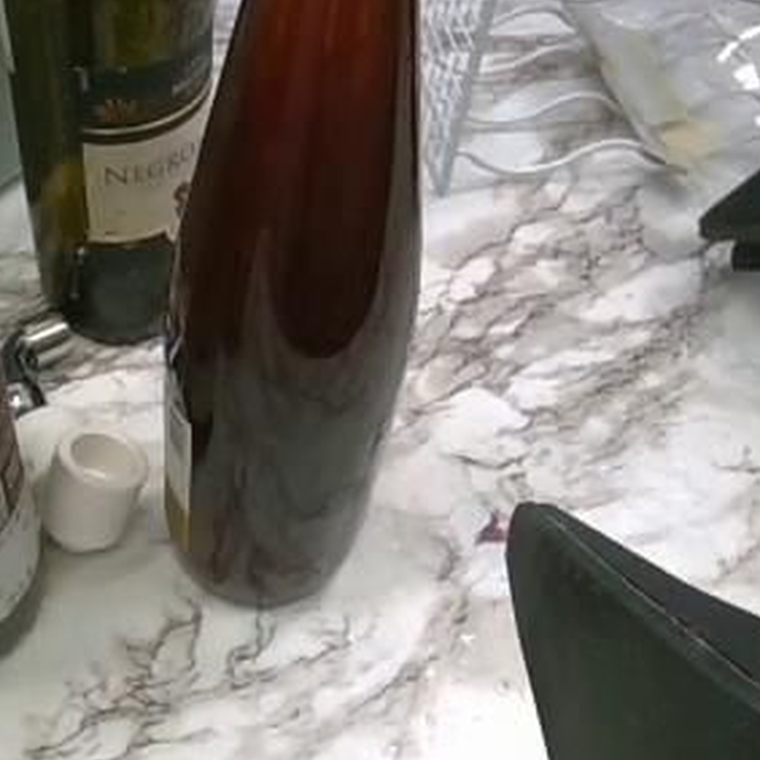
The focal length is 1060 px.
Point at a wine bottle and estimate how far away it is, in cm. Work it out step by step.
Location: (297, 270)
Endpoints: (203, 148), (417, 179)
Apparent span = √((417 − 203)² + (179 − 148)²) = 216 px
Physical span ≈ 5.2 cm
Depth = focal length × physical span / apparent span = 1060 × 5.2 / 216 = 25.5 cm
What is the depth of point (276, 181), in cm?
24.8
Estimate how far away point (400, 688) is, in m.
0.382
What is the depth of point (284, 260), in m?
0.261
